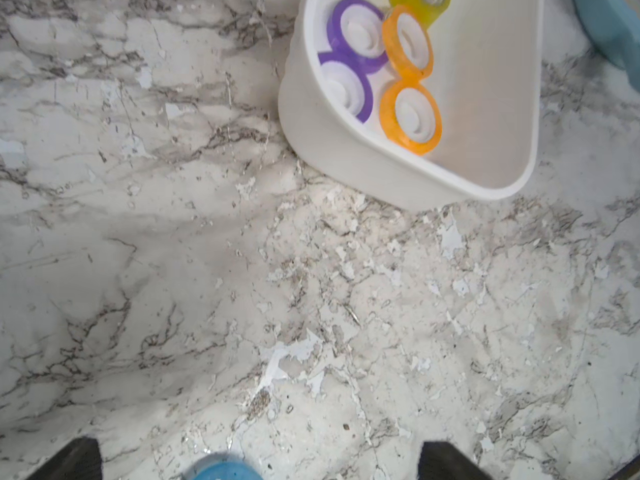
the storage box seen at (489, 85) depth (from camera) (mm)	269
est. distance the spot at pixel (245, 82) to the storage box seen at (489, 85) (mm)	169
3D distance between the spot at pixel (516, 49) and the spot at pixel (120, 168) (mm)	263
the spot at pixel (364, 136) observed depth (mm)	168
distance between the spot at pixel (312, 368) and the spot at pixel (364, 136) (mm)	127
